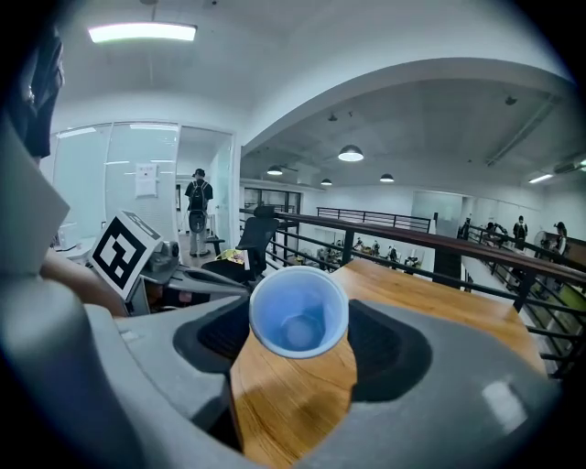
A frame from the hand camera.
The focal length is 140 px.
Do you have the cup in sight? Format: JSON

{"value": true}

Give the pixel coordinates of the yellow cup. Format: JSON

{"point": null}

